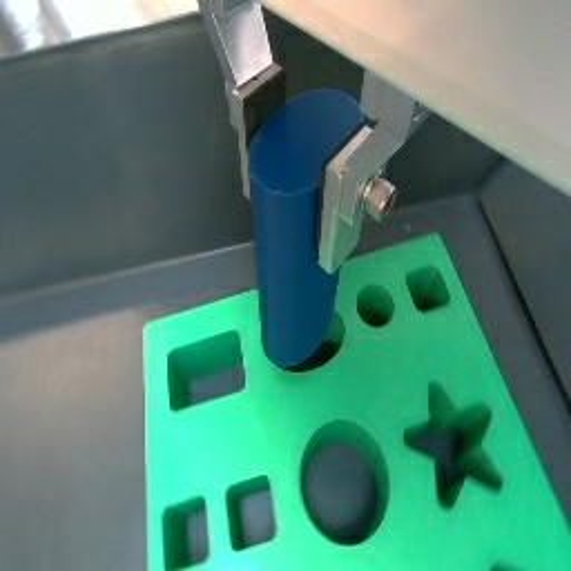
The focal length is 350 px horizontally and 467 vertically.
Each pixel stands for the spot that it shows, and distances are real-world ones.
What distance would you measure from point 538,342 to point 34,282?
452 mm

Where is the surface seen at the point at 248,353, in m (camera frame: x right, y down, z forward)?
(-0.021, 0.036, 0.244)

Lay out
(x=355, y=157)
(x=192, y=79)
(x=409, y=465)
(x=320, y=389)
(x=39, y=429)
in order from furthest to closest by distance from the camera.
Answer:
(x=39, y=429) > (x=192, y=79) > (x=320, y=389) > (x=409, y=465) > (x=355, y=157)

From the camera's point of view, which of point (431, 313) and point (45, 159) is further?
point (45, 159)

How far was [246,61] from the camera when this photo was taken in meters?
0.126

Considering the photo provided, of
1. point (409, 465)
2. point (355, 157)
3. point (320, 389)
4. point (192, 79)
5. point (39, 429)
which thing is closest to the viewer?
point (355, 157)

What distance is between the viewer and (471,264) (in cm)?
31.4

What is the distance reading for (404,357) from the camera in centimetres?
23.3

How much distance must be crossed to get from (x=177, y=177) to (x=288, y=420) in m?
0.178

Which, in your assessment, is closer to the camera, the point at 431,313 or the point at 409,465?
the point at 409,465

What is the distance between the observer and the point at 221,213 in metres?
0.320

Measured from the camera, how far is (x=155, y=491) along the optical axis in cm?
21.3

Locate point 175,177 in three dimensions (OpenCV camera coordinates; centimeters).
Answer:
(-8.8, -6.9, 29.4)

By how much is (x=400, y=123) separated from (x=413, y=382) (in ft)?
0.531

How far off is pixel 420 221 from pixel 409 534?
21.7cm

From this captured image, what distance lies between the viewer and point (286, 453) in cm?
21.6

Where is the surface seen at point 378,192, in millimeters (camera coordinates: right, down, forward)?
(31, -22, 109)

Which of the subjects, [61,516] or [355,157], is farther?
[61,516]

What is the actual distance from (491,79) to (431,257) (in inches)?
8.42

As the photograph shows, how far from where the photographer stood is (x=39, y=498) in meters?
0.264

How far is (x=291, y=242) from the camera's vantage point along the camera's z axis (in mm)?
134

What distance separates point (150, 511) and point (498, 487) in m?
0.207

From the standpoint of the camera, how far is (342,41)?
0.271 feet
